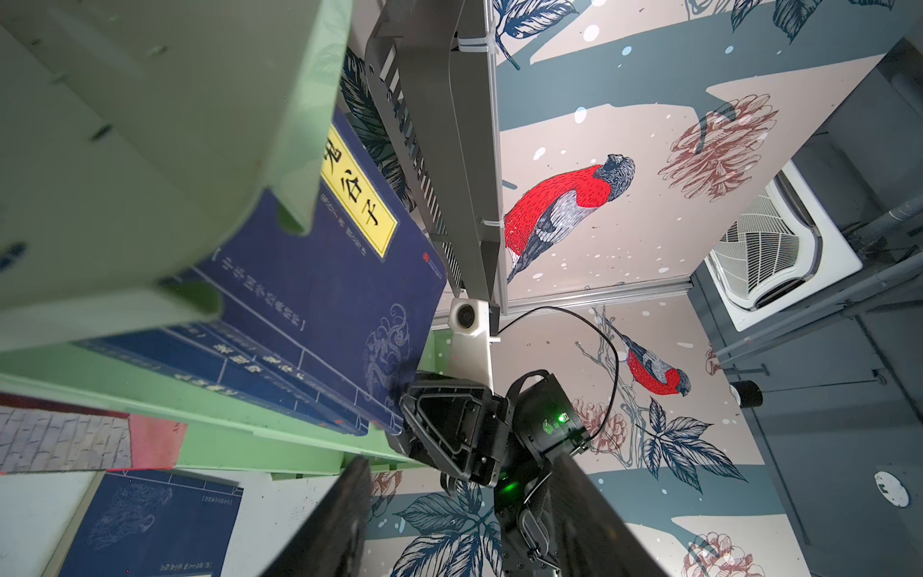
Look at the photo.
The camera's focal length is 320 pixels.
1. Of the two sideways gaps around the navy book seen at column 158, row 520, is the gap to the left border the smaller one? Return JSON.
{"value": "yes"}
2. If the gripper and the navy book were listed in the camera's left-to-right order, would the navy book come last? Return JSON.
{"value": "no"}
